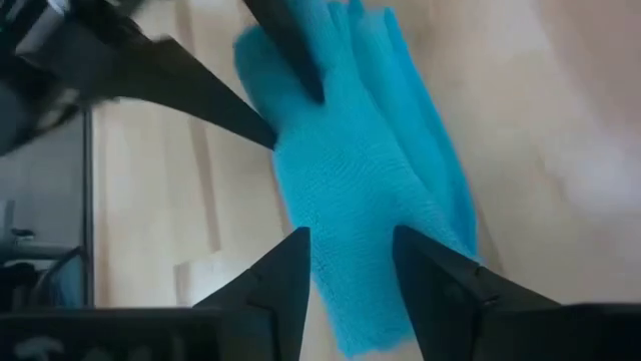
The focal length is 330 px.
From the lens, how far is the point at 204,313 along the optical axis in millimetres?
35

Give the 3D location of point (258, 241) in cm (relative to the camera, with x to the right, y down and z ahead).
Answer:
(-3.3, 3.1, 17.1)

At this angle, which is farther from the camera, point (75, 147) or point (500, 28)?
point (75, 147)

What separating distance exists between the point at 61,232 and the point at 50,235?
2.0 centimetres

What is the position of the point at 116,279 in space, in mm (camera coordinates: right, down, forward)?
(-147, 70, 232)

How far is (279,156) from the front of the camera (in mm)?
156

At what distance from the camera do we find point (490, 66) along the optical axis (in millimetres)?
126

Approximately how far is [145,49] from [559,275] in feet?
0.545

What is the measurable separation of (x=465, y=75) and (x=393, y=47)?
0.109 feet

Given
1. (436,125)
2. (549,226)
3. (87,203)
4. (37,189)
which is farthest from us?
(37,189)

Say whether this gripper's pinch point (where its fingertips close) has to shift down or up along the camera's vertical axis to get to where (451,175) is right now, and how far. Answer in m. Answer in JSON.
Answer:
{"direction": "up", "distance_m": 0.021}

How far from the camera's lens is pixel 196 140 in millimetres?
211

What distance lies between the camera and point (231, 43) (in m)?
0.209

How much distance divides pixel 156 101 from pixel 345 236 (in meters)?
0.098

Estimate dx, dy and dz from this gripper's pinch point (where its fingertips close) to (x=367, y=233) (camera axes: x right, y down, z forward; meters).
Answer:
(0.008, 0.002, 0.021)

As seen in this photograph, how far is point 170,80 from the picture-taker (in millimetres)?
134

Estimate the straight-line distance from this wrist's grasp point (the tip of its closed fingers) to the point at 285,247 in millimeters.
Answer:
30

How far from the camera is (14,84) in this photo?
113 mm

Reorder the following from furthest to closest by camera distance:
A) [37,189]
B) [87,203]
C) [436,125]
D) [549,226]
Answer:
1. [37,189]
2. [87,203]
3. [436,125]
4. [549,226]

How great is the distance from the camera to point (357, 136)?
0.138m

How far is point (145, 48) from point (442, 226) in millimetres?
129

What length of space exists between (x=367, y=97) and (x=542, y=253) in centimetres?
8.7

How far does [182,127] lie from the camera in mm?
220

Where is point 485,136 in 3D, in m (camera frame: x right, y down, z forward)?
(0.062, -0.017, 0.122)

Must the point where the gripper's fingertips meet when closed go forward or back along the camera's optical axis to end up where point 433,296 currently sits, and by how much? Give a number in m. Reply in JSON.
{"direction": "back", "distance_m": 0.032}

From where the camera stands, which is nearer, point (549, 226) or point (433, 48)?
point (549, 226)

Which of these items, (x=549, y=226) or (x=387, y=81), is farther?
(x=387, y=81)
